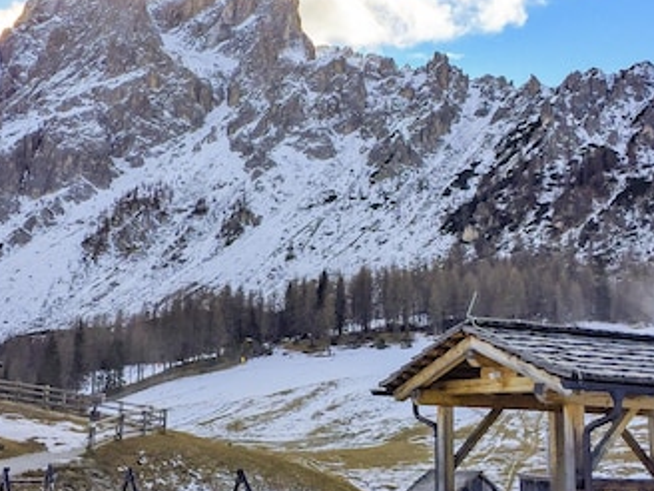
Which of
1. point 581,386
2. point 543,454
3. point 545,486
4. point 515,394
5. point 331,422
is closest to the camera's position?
point 581,386

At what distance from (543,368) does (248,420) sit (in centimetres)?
6705

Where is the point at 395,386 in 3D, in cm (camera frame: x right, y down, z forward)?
(120, 246, 1724)

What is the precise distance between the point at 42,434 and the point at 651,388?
127 feet

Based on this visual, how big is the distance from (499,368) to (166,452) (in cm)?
2561

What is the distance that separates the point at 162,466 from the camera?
123ft

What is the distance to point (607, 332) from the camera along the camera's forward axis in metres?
17.3

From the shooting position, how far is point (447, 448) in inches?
639

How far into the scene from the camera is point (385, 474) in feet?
154

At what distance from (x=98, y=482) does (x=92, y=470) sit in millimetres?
805

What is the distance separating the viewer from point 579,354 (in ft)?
50.7

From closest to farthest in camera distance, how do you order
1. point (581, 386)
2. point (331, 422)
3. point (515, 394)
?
1. point (581, 386)
2. point (515, 394)
3. point (331, 422)

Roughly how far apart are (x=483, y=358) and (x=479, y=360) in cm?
7

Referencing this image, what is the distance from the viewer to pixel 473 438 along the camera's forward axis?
664 inches

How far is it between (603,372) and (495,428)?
45.5m

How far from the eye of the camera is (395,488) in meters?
43.6

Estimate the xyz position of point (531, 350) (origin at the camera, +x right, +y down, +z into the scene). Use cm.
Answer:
(310, 158, 1495)

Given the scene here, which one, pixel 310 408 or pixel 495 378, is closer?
pixel 495 378

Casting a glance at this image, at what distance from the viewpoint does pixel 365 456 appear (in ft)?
177

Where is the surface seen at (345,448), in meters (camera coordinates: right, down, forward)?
(1.14, 12.47, 60.72)

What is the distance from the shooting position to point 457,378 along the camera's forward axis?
16920mm

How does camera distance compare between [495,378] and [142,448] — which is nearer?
[495,378]

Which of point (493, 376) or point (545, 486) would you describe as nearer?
point (493, 376)
